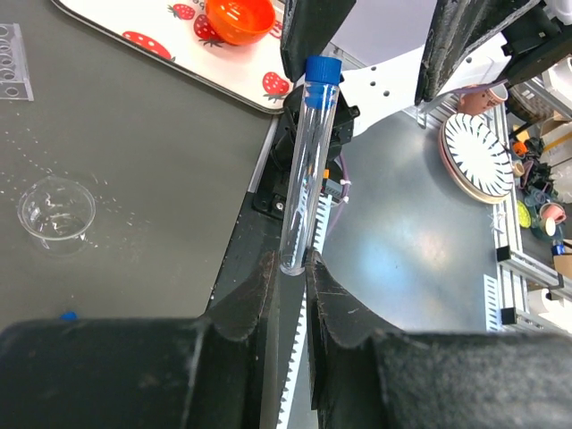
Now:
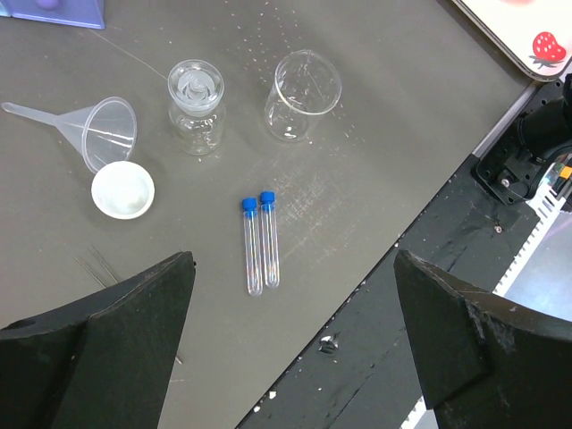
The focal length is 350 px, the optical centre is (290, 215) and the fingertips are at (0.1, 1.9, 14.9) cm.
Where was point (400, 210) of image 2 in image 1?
[205, 265]
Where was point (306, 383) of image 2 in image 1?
out of view
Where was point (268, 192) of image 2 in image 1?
[68, 313]
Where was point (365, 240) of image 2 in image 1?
[183, 307]
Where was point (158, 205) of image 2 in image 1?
out of view
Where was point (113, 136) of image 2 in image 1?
out of view
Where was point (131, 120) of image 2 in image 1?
out of view
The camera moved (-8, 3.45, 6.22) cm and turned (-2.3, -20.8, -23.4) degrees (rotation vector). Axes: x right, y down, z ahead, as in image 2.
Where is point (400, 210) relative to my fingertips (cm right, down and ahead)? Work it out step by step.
Same point in image 1: (205, 265)
Lens distortion: small
Corrected for the turn = (205, 265) rotated by (2.3, 20.8, 23.4) degrees = (321, 238)
Shift in x = 321 - 400 = -79 px
Pixels from centre = 321 - 290 = 31 px
Depth = (focal length * move right - pixels from centre * move ahead) / shift = (350 * (-8) - 31 * 6.22) / (-79) = (-2800 - 192.82) / (-79) = -2992.82 / (-79) = 37.9 cm
Right of the camera = (x - centre x) * depth / focal length = (400 - 290) * 37.9 / 350 = 11.9 cm
Down from the camera = (y - centre y) * depth / focal length = (210 - 215) * 37.9 / 350 = -0.5 cm
Offset = (right, down, depth) - fingertips = (11.9, -0.5, 37.9) - (0.1, 1.9, 14.9) = (11.8, -2.4, 23.0) cm
Is that point where the fingertips would close? no
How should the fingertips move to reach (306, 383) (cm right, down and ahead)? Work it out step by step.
Same point in image 1: out of view, so can't triangulate
Depth ≈ 31.1 cm
Right of the camera ≈ 1.4 cm
Down from the camera ≈ 15.1 cm
Offset = (right, down, depth) - fingertips = (1.4, 15.1, 31.1) - (0.1, 1.9, 14.9) = (1.3, 13.2, 16.2) cm
Is that point where the fingertips would close? no
